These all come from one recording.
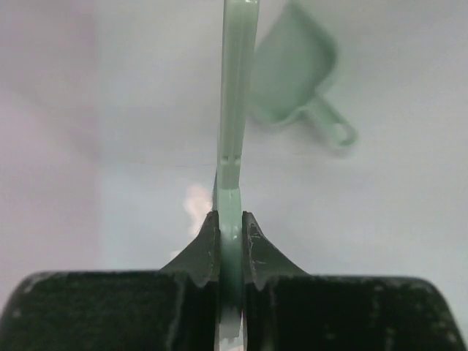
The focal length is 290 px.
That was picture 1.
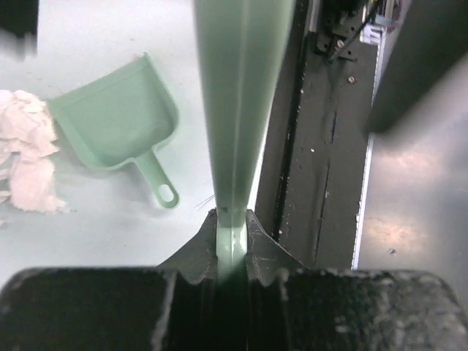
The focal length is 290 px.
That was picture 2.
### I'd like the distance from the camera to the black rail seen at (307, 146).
42.7 centimetres

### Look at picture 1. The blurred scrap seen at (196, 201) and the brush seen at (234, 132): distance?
41.1 centimetres

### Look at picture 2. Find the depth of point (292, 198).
41.7 centimetres

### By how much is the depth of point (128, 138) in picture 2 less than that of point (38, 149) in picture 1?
14.4 centimetres

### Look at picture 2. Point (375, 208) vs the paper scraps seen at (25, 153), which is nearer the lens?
the paper scraps seen at (25, 153)

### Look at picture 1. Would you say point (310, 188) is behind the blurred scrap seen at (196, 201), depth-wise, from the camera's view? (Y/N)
N

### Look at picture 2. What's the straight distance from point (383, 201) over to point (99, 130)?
42.7 centimetres

